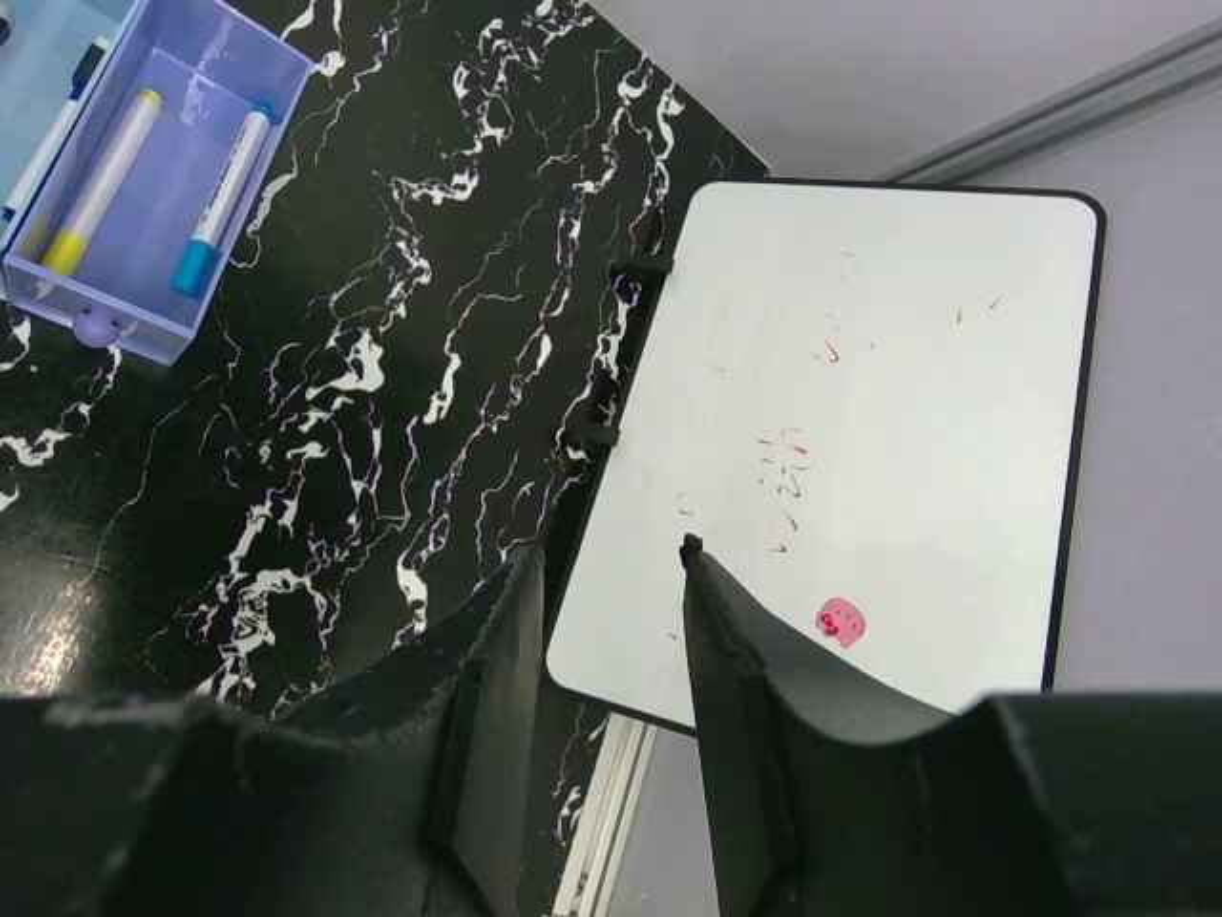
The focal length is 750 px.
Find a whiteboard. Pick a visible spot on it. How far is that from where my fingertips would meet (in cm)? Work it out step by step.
Where the fingertips would meet: pixel (609, 564), depth ~ 14.9 cm
Whiteboard: pixel (850, 411), depth ~ 50.0 cm
Ahead = object depth - fingertip depth = 50.0 - 14.9 = 35.1 cm
Right of the fingertips ~ 15.7 cm
Down from the fingertips ~ -5.6 cm
Straight-line distance = sqrt(ahead**2 + right**2 + down**2) = sqrt(35.1**2 + 15.7**2 + (-5.6)**2) = 38.9 cm
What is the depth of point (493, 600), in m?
0.12
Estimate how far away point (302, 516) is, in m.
0.44
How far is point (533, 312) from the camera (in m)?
0.54
